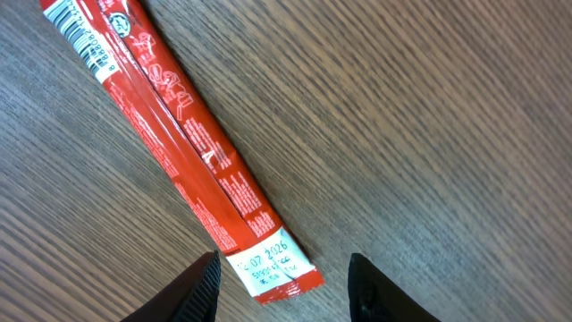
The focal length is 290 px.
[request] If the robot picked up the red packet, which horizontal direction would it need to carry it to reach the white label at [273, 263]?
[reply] Right.
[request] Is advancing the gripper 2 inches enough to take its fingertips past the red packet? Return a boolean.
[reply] True
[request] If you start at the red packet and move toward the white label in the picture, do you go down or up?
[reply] Down.
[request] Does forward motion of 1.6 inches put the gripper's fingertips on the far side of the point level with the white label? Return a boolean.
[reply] True
